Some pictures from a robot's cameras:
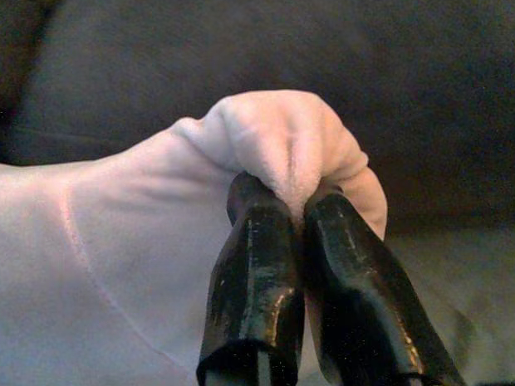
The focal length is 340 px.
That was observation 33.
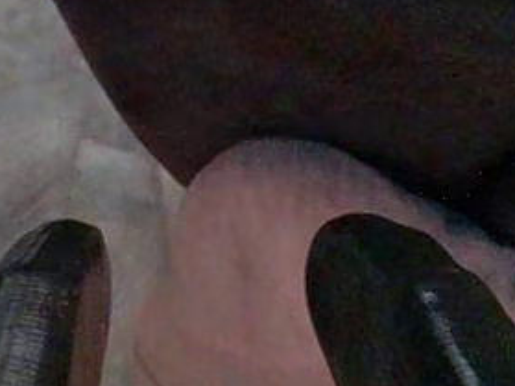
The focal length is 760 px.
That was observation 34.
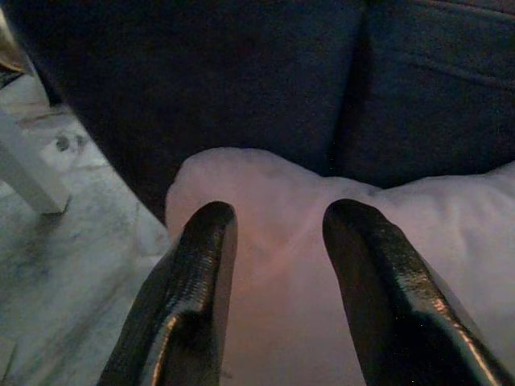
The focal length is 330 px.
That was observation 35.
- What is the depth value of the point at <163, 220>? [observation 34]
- 707 millimeters.
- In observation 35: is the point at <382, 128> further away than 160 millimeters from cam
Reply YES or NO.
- YES.
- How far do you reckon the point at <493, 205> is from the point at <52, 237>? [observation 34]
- 339 millimeters.
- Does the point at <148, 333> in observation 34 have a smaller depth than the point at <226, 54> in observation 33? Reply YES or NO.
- NO.
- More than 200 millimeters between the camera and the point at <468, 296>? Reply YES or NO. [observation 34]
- NO.
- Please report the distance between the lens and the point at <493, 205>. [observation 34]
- 393 millimeters.
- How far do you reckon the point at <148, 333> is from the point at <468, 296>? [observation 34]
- 409 millimeters.
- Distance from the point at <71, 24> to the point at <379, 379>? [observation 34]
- 282 millimeters.
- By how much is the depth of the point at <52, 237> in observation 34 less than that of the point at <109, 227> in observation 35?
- 553 millimeters.
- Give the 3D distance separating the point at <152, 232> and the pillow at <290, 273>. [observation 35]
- 442 millimeters.
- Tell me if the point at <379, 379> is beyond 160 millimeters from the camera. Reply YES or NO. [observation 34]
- NO.
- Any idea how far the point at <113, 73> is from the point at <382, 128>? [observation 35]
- 207 millimeters.
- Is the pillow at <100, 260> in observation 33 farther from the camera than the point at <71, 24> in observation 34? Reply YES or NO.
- NO.
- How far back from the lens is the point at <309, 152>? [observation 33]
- 83 millimeters.
